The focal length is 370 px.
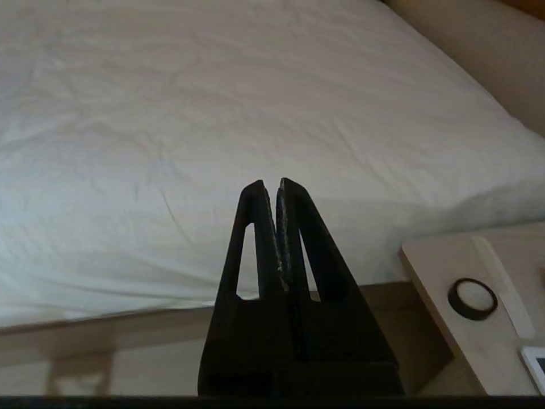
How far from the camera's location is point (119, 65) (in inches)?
30.35

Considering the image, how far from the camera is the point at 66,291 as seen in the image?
21.62 inches

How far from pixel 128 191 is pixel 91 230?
0.08 metres

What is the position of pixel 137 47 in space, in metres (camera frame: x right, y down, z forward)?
(-0.325, -0.378, 0.848)

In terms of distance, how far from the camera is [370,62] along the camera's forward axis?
2.832 feet

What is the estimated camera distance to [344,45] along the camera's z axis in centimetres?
92.7

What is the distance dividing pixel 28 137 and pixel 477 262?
0.73 m

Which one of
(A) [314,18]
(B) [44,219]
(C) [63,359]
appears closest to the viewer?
(B) [44,219]

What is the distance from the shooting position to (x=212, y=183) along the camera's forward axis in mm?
541

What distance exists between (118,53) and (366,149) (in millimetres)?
609

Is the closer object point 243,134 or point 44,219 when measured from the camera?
point 44,219

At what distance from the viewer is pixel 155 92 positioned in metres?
0.69

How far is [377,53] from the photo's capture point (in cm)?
90.0

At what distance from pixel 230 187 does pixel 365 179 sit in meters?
0.21

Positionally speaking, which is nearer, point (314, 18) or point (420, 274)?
point (420, 274)

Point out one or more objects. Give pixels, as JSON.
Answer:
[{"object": "small black ring", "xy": [472, 298]}]

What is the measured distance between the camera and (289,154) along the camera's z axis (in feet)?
1.92

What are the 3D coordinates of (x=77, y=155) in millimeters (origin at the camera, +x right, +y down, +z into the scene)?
(-299, -75, 534)
